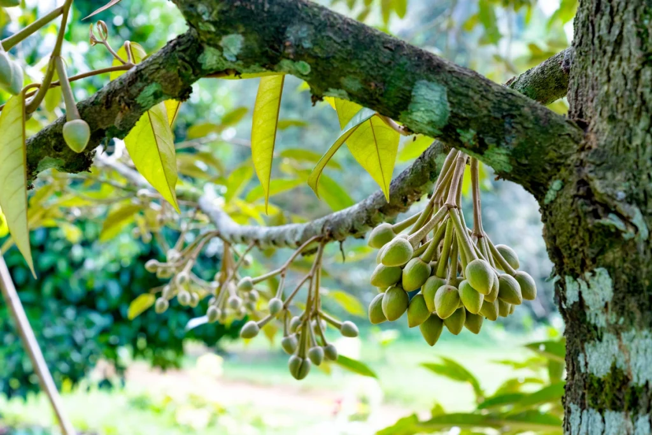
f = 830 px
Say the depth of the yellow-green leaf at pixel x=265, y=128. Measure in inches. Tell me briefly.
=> 26.5 inches or so.
